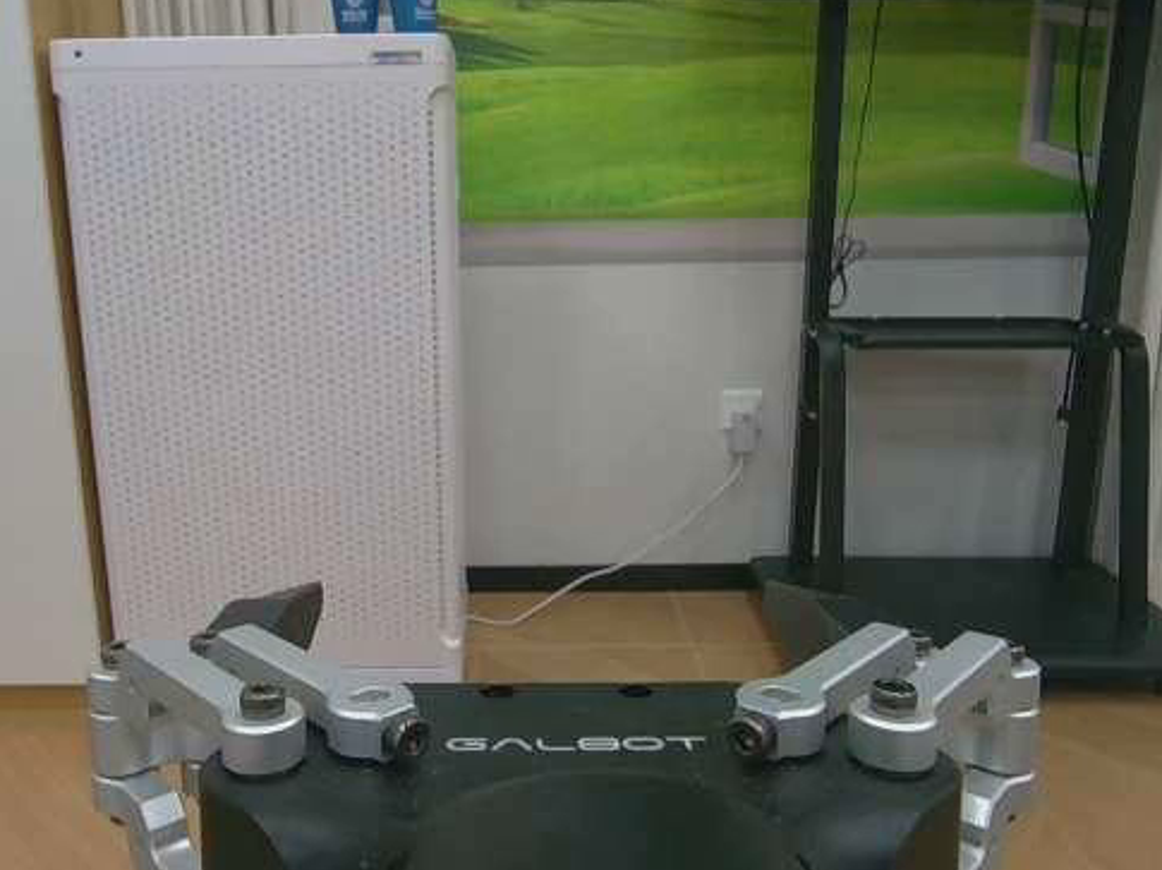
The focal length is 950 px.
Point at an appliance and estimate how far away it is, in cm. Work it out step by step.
Position in the image: (257, 348)
Edges: (84, 363), (455, 355)
Apparent size = √((455 − 84)² + (363 − 355)²) = 371 px
Real size ≈ 55.5 cm
Distance = focal length × real size ÷ apparent size = 950 × 55.5 ÷ 371 = 142.1 cm
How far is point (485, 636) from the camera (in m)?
1.826
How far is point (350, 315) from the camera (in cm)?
138.8
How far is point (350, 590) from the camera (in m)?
1.486
